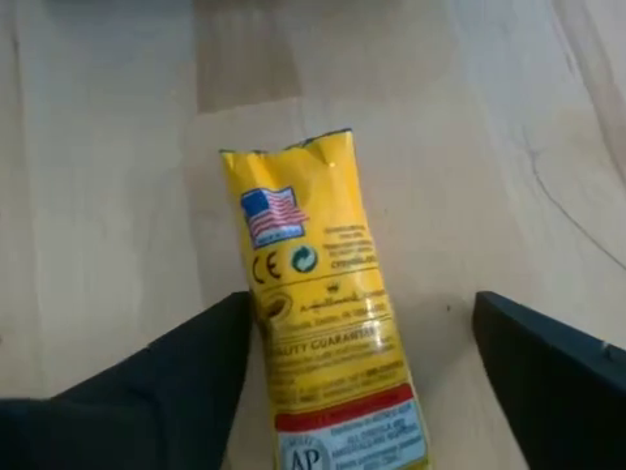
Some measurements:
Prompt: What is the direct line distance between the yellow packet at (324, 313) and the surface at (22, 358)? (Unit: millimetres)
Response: Best guess: 81 mm.

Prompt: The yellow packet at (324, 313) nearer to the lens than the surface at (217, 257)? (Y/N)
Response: Y

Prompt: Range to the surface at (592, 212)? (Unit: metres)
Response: The depth is 0.111 m.

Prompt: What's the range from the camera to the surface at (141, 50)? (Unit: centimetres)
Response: I'd estimate 12.5 cm.

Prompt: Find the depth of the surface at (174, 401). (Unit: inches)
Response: It's 2.5 in away.

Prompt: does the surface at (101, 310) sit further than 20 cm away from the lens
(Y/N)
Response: N

